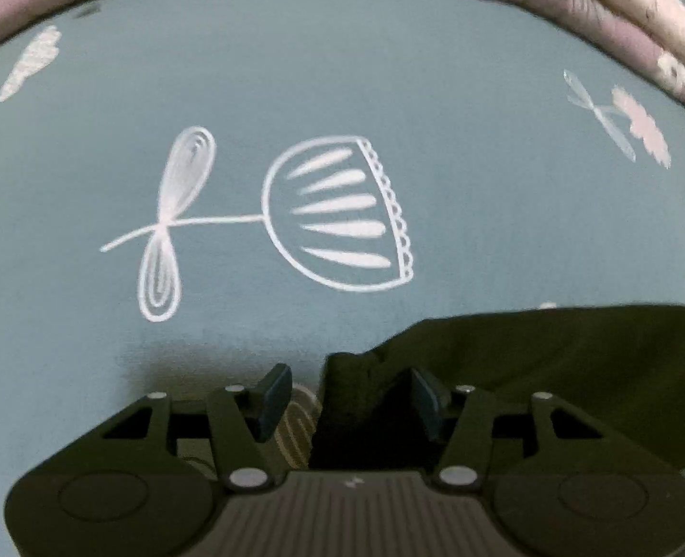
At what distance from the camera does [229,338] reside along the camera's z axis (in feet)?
0.57

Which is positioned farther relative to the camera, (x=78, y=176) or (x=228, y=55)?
(x=228, y=55)

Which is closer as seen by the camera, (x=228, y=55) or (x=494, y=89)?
(x=228, y=55)

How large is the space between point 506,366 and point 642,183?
331 mm

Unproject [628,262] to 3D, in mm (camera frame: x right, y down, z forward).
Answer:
(259, -18, 249)

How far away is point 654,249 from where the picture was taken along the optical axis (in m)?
0.27

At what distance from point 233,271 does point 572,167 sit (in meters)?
0.30

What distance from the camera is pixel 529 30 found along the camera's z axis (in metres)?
0.35

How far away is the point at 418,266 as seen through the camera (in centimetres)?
20.5

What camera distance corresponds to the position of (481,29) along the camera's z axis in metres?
0.32

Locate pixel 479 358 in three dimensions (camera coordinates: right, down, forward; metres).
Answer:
(0.071, 0.042, 0.173)

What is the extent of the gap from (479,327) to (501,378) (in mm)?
32

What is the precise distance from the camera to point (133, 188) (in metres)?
0.19

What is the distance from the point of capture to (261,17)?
0.853ft

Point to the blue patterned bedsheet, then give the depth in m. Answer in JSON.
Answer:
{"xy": [308, 85], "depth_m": 0.237}

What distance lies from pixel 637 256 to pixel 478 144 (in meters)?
0.19

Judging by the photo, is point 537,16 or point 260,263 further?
point 537,16

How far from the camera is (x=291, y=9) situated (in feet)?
0.89
